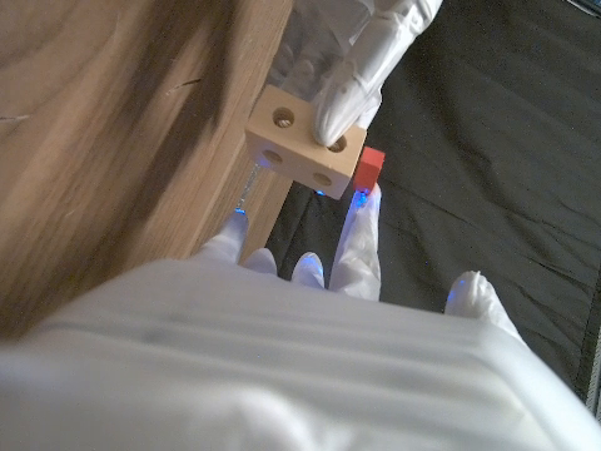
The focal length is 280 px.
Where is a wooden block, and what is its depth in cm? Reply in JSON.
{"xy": [286, 150], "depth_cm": 13.8}
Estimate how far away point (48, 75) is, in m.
0.120
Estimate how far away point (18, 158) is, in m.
0.120
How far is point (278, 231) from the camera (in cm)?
64.2
